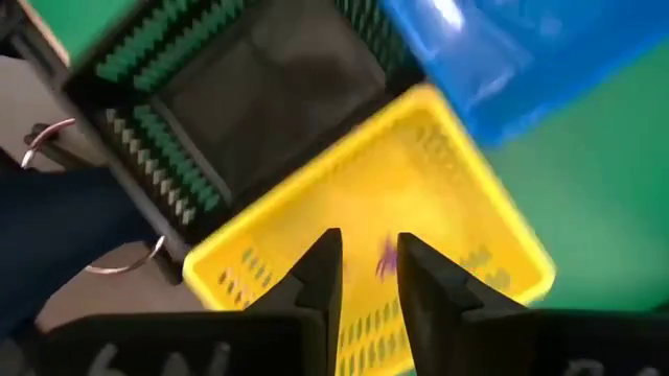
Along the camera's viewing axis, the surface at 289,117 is 8.0 inches out.
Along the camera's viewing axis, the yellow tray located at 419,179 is 8.1 inches out.
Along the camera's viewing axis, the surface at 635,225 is 8.0 inches out.
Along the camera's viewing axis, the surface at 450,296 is 2.6 inches out.
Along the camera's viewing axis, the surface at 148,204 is 6.5 inches out.
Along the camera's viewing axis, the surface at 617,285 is 8.3 inches out.
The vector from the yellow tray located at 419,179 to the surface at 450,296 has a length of 5.7 inches.
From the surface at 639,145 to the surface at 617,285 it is 3.4 inches.
